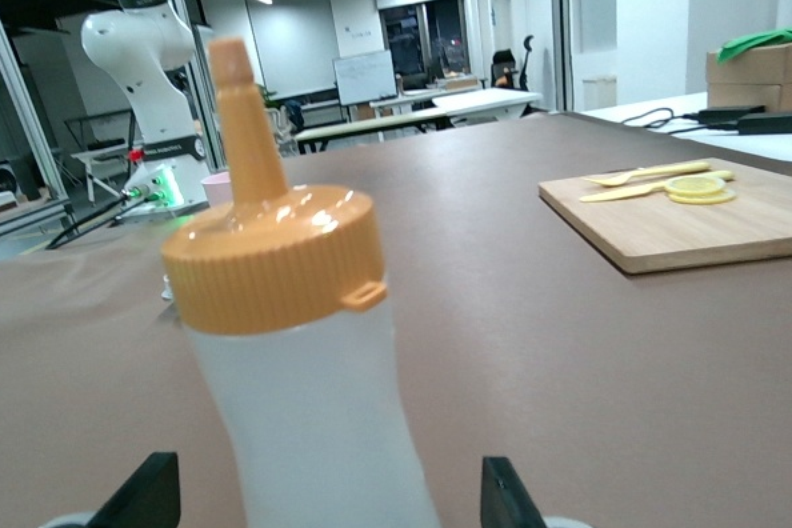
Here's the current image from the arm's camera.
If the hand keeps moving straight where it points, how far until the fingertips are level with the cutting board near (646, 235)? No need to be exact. 31cm
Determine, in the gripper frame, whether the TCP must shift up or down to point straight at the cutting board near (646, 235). up
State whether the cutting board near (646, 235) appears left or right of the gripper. right
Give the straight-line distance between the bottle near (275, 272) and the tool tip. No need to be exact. 9cm
